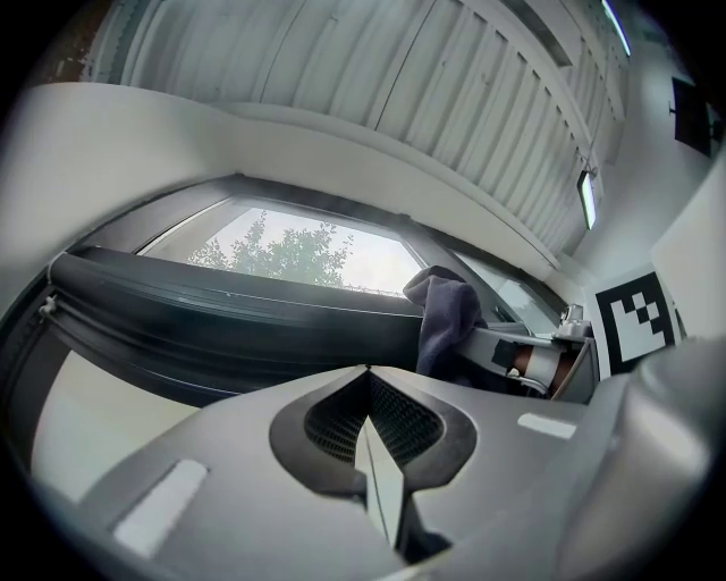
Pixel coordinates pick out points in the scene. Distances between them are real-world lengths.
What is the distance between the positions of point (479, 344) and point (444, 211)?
1.14 meters

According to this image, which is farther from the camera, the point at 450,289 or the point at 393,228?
the point at 393,228

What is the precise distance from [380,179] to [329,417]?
3.324 ft

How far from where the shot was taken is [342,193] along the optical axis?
84.8cm

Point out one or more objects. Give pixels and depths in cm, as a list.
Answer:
- cloth (445, 318): 13.9 cm

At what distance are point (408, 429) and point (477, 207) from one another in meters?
1.43

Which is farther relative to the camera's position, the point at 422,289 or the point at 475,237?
the point at 475,237

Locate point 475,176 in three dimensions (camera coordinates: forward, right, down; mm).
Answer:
(1114, 895, -904)

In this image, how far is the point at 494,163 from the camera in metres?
1.05

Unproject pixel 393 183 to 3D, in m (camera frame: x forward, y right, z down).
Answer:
(0.866, 0.151, -0.580)

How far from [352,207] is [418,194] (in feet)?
1.34

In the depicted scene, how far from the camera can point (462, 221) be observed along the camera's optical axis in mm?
1107

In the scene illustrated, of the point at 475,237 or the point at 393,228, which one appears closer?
the point at 393,228

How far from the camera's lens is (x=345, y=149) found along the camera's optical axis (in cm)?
71.5

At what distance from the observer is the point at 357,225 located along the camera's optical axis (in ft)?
2.89

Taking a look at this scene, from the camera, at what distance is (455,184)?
3.301 feet

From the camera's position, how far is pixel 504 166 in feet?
3.48

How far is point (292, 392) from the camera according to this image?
0.07 metres
